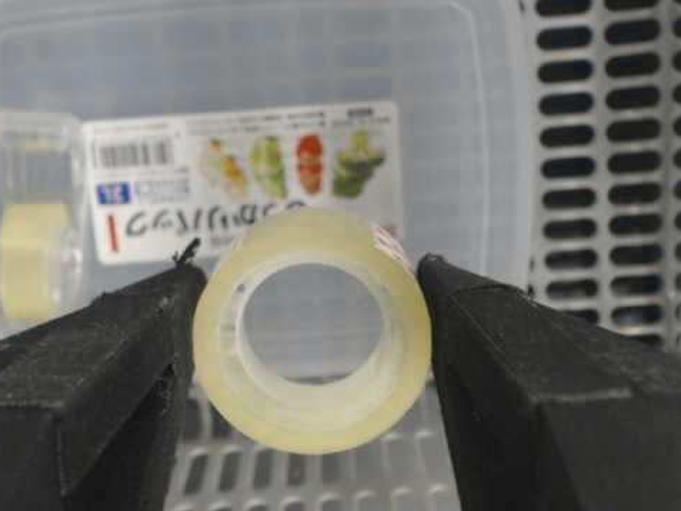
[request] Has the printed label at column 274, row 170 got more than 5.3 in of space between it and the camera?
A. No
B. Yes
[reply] B.
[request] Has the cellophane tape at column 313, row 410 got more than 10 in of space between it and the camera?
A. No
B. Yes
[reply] A.
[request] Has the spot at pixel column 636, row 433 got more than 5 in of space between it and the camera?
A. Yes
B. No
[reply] B.
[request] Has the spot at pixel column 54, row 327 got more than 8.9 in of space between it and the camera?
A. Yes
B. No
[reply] B.
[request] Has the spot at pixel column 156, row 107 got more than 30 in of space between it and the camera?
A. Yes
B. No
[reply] B.
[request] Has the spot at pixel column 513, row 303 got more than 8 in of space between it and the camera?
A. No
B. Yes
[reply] A.
